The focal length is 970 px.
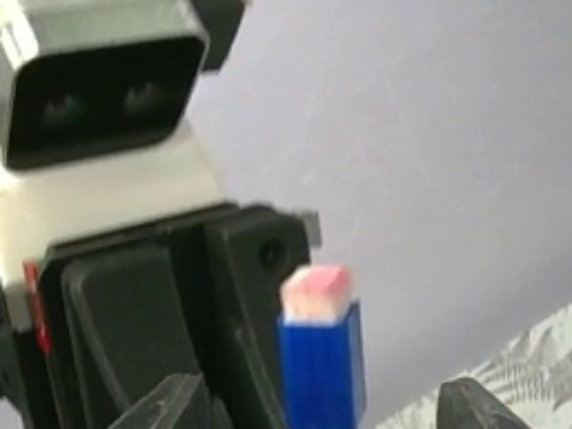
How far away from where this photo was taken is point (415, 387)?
0.882 m

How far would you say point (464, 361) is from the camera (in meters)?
0.894

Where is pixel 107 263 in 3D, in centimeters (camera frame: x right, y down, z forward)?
(-3.7, 1.0, 20.1)

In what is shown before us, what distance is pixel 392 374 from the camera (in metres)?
0.869

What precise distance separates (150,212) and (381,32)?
0.589 metres

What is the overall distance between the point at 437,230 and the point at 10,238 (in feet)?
2.187

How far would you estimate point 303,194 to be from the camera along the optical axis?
2.624 feet

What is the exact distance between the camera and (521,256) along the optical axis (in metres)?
0.891

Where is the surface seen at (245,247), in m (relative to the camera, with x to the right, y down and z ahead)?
(-0.009, 0.008, 0.215)

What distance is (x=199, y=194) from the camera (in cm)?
23.5

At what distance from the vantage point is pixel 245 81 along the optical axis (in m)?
0.759

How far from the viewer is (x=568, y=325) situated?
2.738ft

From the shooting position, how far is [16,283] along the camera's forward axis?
0.213 m

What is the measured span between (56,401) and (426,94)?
2.087ft

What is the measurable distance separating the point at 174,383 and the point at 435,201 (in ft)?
2.364

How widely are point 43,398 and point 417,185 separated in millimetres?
640

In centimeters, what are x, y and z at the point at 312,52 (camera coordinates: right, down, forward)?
(2.2, -12.7, 77.2)
